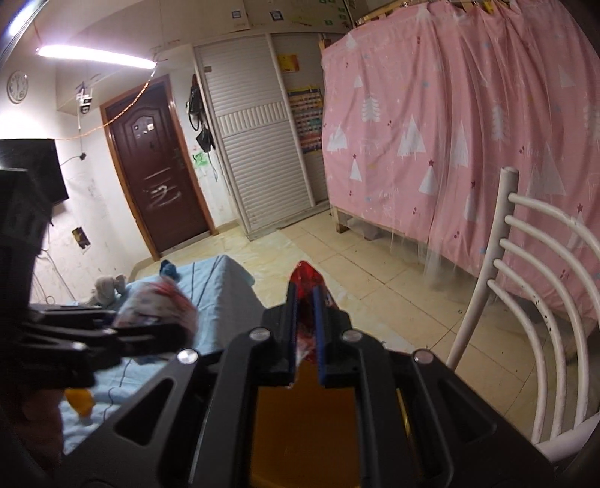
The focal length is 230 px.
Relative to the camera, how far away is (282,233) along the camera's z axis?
2230 mm

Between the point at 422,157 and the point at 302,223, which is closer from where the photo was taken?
the point at 422,157

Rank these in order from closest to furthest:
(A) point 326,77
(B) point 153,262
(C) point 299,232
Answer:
1. (A) point 326,77
2. (C) point 299,232
3. (B) point 153,262

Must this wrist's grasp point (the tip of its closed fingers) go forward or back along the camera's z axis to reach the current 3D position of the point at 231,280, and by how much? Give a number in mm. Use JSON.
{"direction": "forward", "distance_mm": 230}

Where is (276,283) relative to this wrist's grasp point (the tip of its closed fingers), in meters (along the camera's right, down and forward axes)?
(-0.190, 0.282, 1.421)

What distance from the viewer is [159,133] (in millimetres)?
2076

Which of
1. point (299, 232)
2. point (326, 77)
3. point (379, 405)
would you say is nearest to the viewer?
point (379, 405)

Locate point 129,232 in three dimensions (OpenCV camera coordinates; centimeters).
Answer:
(-205.4, -4.5, 215.7)

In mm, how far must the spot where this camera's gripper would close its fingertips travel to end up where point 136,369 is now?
239

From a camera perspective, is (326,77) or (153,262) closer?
(326,77)

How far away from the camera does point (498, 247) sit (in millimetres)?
255

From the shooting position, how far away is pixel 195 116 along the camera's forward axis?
1.763 m

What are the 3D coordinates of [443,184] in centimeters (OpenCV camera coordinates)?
(65.3, -24.7, 92.3)

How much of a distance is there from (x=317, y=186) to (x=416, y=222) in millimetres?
1439

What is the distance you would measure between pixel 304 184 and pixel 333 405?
2.128 metres

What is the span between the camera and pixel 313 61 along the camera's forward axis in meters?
1.920

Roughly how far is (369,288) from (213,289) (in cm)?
113.2

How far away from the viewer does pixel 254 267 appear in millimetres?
1800

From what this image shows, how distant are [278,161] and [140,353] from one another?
2.163m

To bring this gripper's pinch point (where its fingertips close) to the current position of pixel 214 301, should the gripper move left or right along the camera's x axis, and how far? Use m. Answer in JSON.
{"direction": "left", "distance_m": 0.121}

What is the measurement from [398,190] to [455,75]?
2.348ft

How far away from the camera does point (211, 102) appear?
1.649m

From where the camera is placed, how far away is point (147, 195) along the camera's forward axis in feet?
7.215

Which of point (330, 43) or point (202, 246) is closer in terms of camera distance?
point (330, 43)

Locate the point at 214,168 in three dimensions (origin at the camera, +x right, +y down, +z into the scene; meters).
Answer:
(-0.996, -0.763, 2.370)

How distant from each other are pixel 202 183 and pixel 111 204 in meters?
1.172

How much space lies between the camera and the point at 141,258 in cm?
231.2
